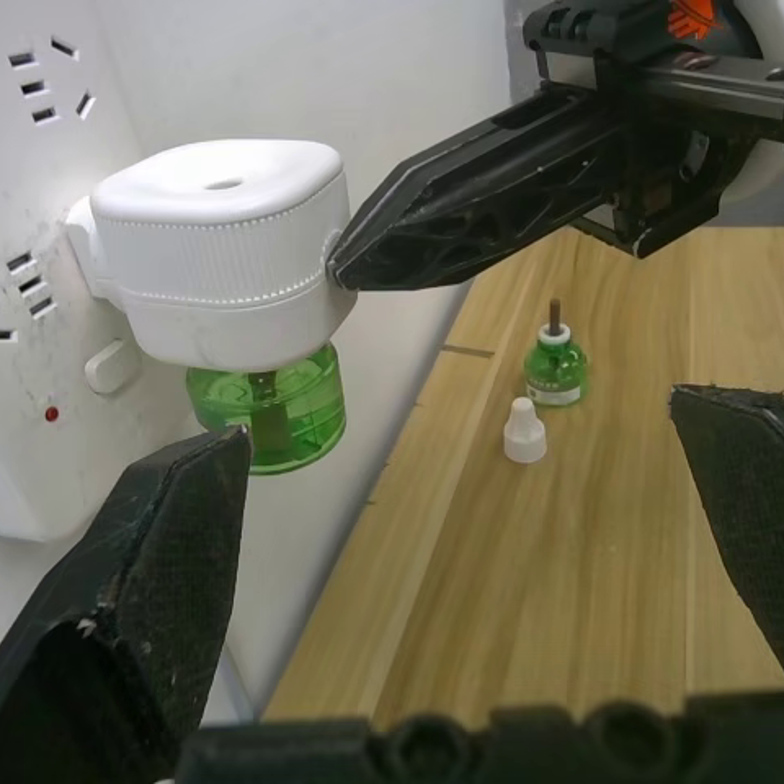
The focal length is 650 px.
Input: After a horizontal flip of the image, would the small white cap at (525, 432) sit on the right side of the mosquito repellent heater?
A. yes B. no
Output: B. no
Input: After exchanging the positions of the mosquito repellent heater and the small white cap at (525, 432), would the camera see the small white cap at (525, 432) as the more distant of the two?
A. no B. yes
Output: A. no
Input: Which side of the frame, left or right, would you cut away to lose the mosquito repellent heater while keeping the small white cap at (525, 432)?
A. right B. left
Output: B. left
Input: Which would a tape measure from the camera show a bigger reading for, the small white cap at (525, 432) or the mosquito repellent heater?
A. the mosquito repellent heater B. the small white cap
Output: B. the small white cap
